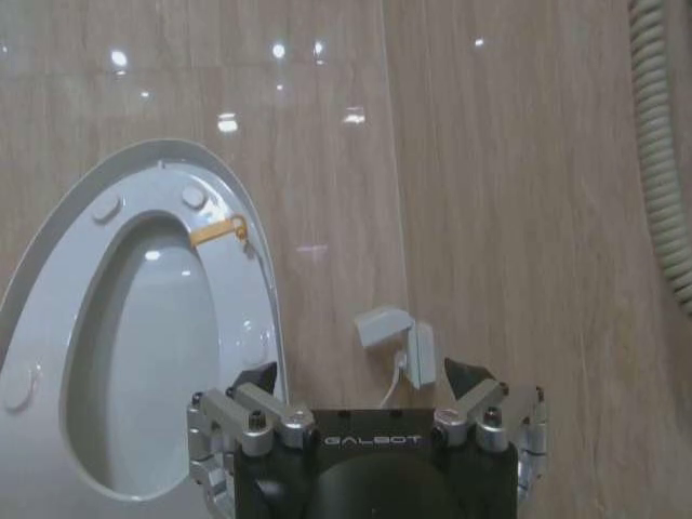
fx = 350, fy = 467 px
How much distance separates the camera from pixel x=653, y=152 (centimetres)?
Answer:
26.1 centimetres
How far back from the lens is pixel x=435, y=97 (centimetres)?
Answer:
66.5 centimetres
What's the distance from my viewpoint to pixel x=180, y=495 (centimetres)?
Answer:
40.5 centimetres
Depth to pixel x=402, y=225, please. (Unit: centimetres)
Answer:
85.7 centimetres
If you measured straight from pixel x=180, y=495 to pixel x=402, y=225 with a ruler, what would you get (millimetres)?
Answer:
622 millimetres
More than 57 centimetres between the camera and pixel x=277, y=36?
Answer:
yep
